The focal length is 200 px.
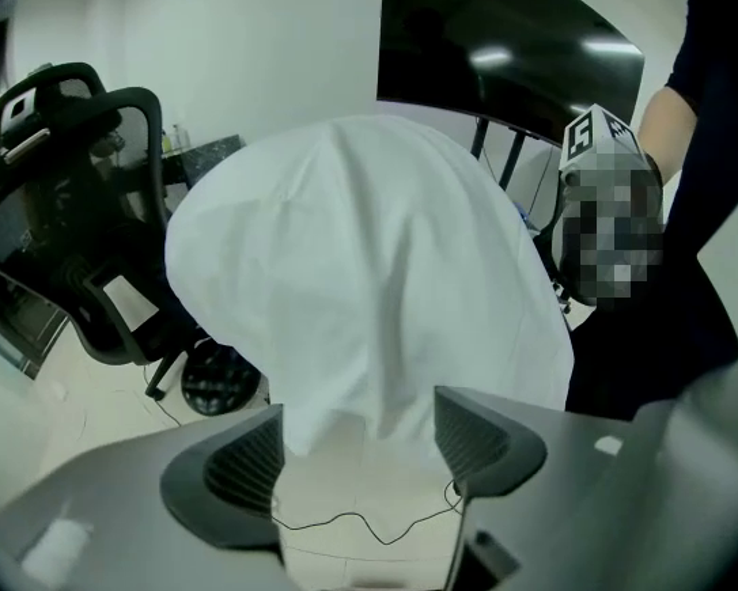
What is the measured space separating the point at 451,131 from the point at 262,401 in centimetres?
159.5

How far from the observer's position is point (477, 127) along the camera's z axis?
2.287 feet

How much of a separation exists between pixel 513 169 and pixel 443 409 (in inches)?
46.92

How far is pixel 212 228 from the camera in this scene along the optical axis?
159 mm

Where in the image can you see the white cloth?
[369, 265]

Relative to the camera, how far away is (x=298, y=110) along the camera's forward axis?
88.3cm

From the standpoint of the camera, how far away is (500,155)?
0.954 metres

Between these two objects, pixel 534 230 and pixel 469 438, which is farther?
pixel 534 230

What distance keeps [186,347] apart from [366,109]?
1410mm

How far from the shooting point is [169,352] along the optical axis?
51.5 centimetres

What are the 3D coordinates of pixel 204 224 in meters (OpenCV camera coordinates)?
(-0.161, -0.070, 0.161)

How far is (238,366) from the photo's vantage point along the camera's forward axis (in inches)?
25.90

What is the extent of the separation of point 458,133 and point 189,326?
1532 millimetres

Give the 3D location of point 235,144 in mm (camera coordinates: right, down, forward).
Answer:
(-818, -945, 958)

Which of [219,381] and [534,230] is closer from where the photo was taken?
[219,381]

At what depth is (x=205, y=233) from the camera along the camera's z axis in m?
0.163

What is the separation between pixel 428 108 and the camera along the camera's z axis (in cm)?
84.4
